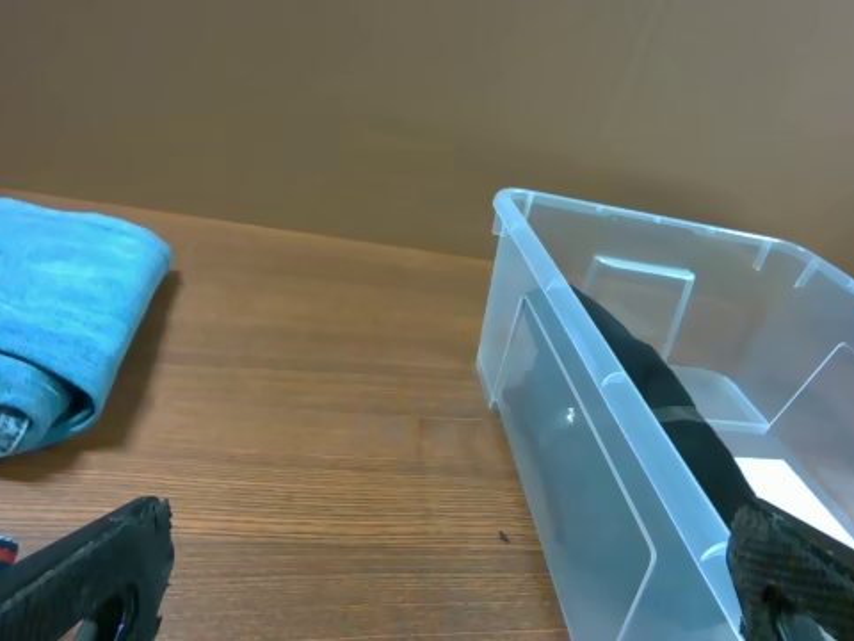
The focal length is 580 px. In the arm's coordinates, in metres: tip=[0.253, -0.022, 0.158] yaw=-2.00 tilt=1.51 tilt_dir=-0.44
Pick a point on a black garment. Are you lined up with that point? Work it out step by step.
Black garment: pixel (666, 401)
Spot straight below the gripper: below the picture
Offset right in the picture ~ 0.148 m
Offset up in the picture ~ 0.201 m
Picture right, in the arm's axes = (cos(yaw), sin(yaw)) = (cos(-2.00), sin(-2.00)) = (-0.416, -0.909)
Picture up, in the arm's axes = (-sin(yaw), cos(yaw)) = (0.909, -0.416)
Move = offset right * picture right + offset up * picture up = 0.148 * (-0.416, -0.909) + 0.201 * (0.909, -0.416) = (0.121, -0.218) m
Target = tip + move = (0.253, -0.022) + (0.121, -0.218) = (0.374, -0.240) m
Distance to move = sqrt(0.121**2 + (-0.218)**2) = 0.249 m
Lined up (within 0.02 m)? 0.249 >= 0.02, so no
